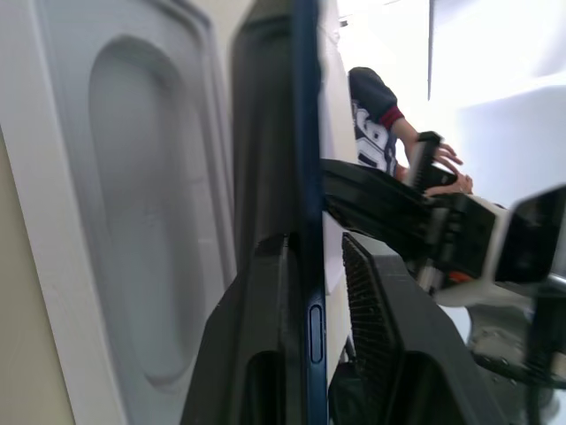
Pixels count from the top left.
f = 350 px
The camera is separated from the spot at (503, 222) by 16.9 centimeters.
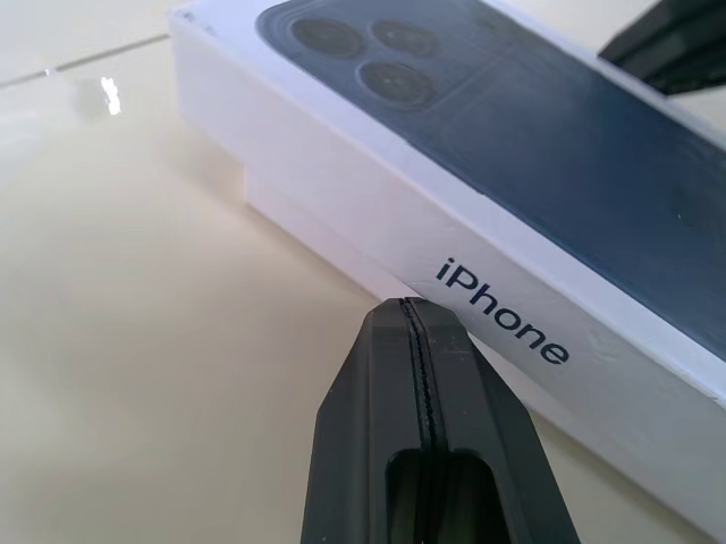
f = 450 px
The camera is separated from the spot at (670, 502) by 9.6 centimeters.
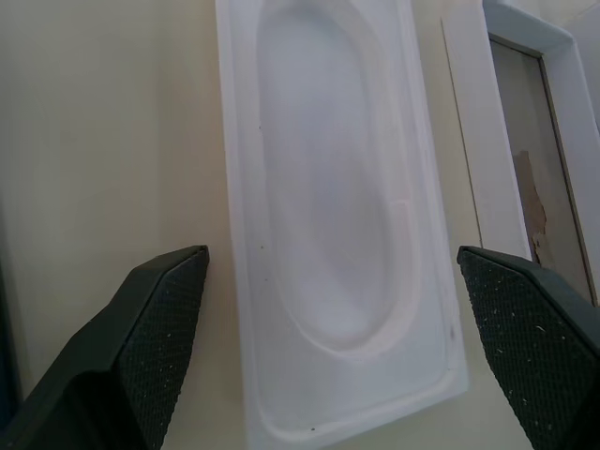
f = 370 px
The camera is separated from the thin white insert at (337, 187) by 12.9 centimeters.
